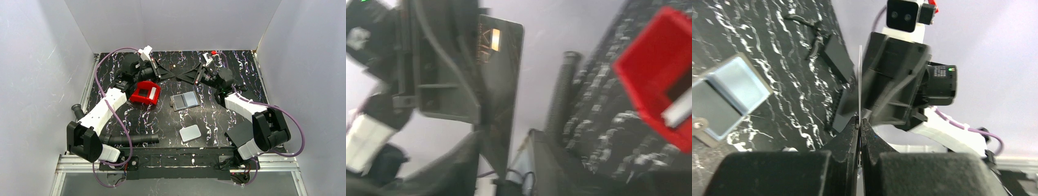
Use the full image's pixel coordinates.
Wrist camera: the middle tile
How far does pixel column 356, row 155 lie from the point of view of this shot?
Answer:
42.2 centimetres.
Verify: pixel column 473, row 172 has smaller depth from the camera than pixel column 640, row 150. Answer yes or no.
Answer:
Yes
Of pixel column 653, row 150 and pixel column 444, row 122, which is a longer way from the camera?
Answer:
pixel column 444, row 122
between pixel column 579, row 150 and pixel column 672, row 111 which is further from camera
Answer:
Pixel column 579, row 150 is further.
